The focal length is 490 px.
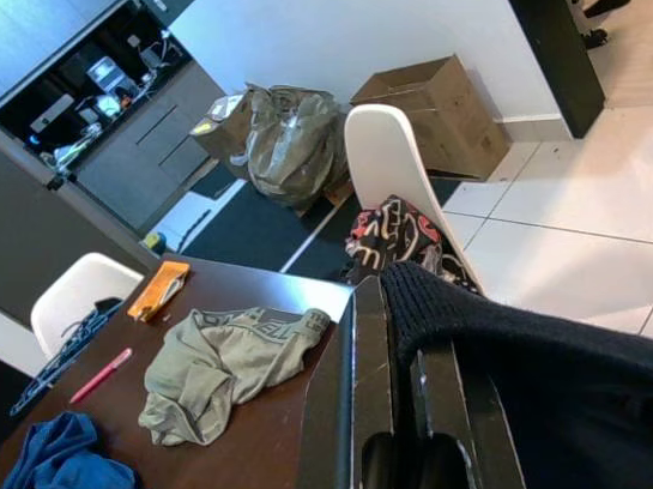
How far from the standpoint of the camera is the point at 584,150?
1443 mm

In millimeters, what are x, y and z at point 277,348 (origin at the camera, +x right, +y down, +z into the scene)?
(-51, 107, 516)

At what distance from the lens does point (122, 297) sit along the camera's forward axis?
4.374ft

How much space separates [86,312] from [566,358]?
141.7 cm

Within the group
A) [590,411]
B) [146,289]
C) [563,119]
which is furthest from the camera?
[563,119]

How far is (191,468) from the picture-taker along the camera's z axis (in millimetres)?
517

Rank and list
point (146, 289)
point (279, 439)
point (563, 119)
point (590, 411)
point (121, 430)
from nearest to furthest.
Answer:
point (590, 411) → point (279, 439) → point (121, 430) → point (146, 289) → point (563, 119)

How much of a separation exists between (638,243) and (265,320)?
1005 millimetres

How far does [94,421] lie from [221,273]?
27.7cm

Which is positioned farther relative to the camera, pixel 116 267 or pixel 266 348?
pixel 116 267

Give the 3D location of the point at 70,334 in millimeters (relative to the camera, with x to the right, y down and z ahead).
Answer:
(-652, 230, 1295)

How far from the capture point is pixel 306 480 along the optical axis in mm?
63

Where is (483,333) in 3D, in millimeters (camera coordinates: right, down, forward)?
(24, 14, 75)

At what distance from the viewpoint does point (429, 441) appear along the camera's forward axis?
2.46 inches

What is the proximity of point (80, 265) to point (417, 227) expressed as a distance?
979 mm

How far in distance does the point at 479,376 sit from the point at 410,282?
0.94 inches

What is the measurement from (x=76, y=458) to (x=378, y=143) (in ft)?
1.956

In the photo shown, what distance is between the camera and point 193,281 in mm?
858

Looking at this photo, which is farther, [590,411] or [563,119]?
[563,119]

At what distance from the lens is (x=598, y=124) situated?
1.473 m

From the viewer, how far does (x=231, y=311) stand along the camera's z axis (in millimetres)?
682

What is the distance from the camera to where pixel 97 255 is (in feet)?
4.421
